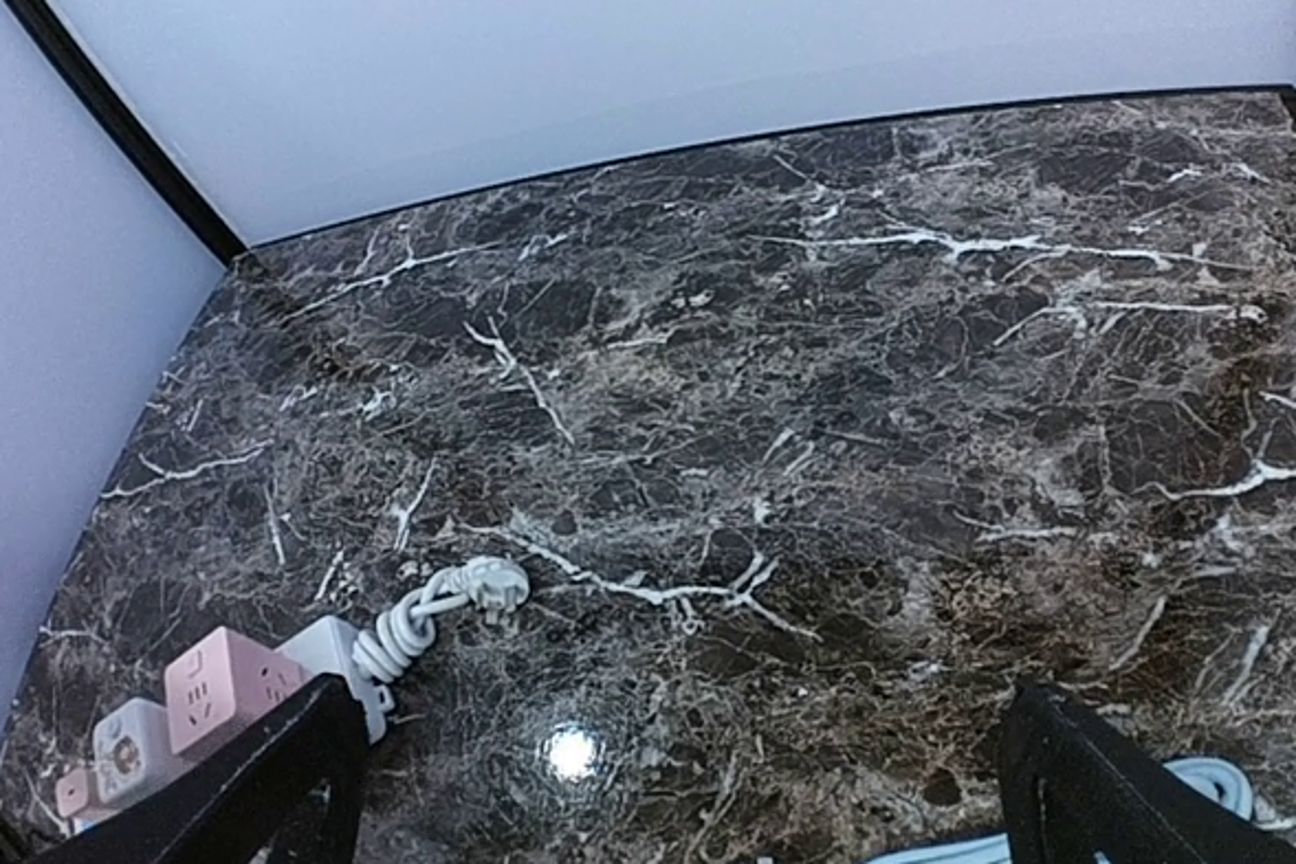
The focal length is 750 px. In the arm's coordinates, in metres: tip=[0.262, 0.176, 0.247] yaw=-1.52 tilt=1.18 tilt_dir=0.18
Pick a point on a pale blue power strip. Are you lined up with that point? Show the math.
Pale blue power strip: at (1215, 777)
Going straight down, the gripper lands at: (870, 829)
Error right in the image ~ 0.143 m
Error up in the image ~ -0.011 m, ignoring height (the point only appears above the landing spot because of the viewpoint)
Image right, in the arm's axes = (cos(yaw), sin(yaw)) = (cos(-1.52), sin(-1.52)) = (0.051, -0.999)
Image up, in the arm's axes = (-sin(yaw), cos(yaw)) = (0.999, 0.051)
Move = error right * image right + error up * image up = 0.143 * (0.051, -0.999) + (-0.011) * (0.999, 0.051) = (-0.004, -0.143) m
Target = tip + move = (0.262, 0.176) + (-0.004, -0.143) = (0.258, 0.033) m
Distance to move = sqrt((-0.004)**2 + (-0.143)**2) = 0.143 m
Lined up (within 0.02 m)? 0.143 >= 0.02, so no
